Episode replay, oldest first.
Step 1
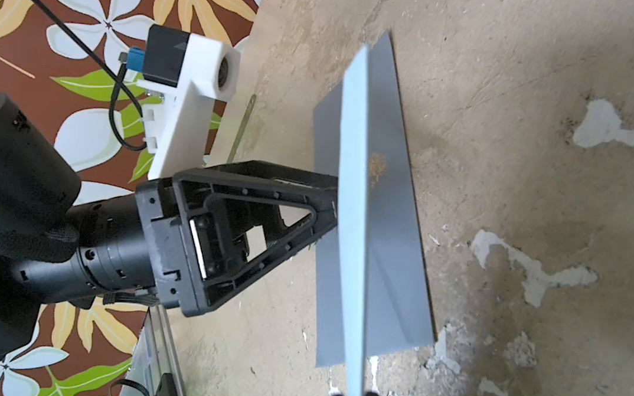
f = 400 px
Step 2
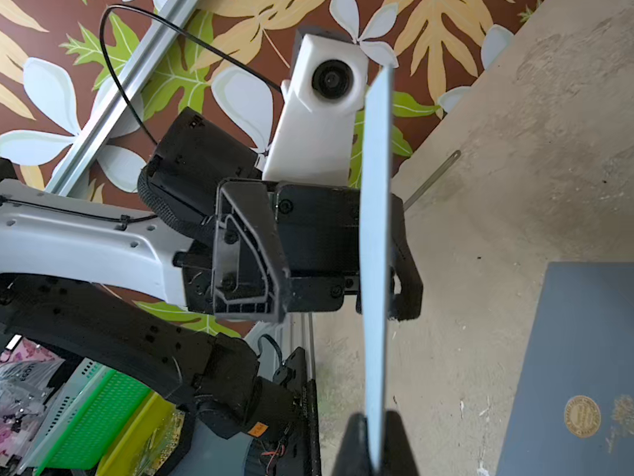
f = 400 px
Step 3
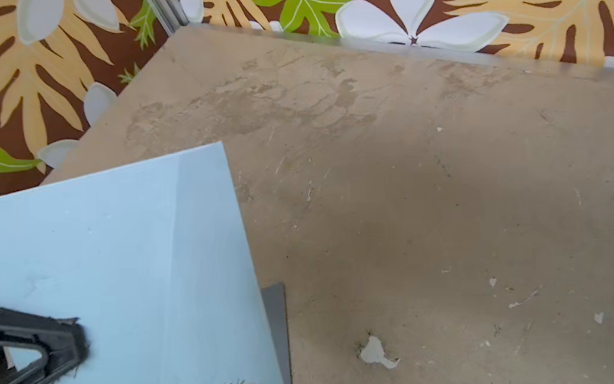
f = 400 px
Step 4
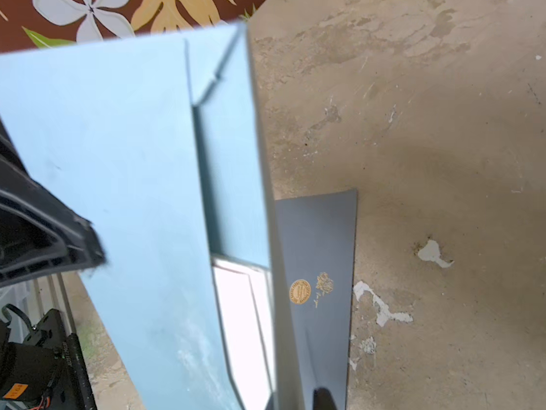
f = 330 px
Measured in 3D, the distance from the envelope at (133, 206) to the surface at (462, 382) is 26.1 centimetres.
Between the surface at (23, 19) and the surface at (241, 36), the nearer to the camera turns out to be the surface at (241, 36).
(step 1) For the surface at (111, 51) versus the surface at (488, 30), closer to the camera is the surface at (488, 30).
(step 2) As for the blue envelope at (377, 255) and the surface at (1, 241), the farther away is the surface at (1, 241).
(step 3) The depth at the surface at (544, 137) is 39.7 centimetres.
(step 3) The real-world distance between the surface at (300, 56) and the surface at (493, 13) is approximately 25.0 centimetres.
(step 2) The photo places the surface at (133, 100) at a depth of 64.1 centimetres.
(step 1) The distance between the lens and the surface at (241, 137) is 54.9 centimetres.
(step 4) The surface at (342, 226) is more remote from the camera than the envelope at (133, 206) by 24.0 centimetres.
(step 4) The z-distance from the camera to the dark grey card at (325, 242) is 35.7 centimetres.
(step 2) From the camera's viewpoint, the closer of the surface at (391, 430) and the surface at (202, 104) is the surface at (391, 430).
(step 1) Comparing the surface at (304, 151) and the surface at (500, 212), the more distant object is the surface at (304, 151).
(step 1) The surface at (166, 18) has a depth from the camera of 62.5 centimetres.
